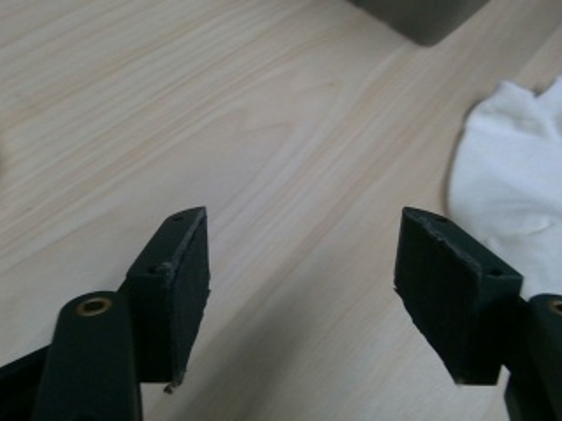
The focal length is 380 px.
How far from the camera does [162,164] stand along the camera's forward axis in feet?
0.529

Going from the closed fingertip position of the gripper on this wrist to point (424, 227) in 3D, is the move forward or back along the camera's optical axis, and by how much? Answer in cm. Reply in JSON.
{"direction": "back", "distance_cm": 2.4}

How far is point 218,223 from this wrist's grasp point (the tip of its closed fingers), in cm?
5.1

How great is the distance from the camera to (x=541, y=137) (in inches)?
7.91

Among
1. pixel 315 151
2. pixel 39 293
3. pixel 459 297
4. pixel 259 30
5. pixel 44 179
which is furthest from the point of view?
pixel 259 30

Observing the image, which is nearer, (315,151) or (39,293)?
(39,293)

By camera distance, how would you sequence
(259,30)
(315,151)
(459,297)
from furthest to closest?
(259,30) → (315,151) → (459,297)

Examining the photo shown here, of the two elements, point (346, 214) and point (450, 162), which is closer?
point (346, 214)

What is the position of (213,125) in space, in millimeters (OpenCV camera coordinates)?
(-31, -39, 175)

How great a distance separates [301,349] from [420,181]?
9.5cm

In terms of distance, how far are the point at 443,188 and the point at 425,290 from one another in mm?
103

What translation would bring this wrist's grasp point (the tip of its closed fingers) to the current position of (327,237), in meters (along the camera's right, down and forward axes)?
(0.012, 0.005, 0.043)

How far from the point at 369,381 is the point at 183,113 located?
137 mm

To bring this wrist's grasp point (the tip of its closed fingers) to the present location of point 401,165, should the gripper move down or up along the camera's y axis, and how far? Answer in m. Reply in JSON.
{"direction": "up", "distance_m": 0.027}

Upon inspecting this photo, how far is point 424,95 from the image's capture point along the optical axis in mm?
205

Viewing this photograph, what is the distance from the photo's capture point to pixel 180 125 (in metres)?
0.172

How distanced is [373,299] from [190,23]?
171 mm

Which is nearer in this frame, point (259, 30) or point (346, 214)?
point (346, 214)

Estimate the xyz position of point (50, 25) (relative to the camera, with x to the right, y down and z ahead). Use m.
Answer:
(-0.119, -0.096, 0.190)

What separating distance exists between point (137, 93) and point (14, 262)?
9.1 cm

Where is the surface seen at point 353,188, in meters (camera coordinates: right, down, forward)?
(0.032, -0.010, 0.169)

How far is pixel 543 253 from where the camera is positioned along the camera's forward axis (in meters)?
0.168

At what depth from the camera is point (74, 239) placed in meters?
0.140

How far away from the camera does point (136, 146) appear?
163 mm

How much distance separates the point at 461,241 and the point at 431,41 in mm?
180

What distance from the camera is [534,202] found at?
0.181 metres

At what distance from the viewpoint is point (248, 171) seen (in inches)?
6.52
